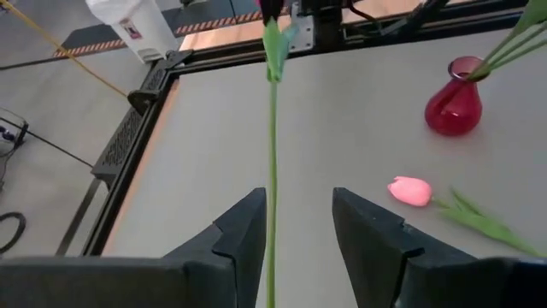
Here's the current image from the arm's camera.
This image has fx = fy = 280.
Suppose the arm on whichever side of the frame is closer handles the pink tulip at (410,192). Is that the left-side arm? No
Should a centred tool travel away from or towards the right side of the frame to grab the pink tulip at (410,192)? Towards
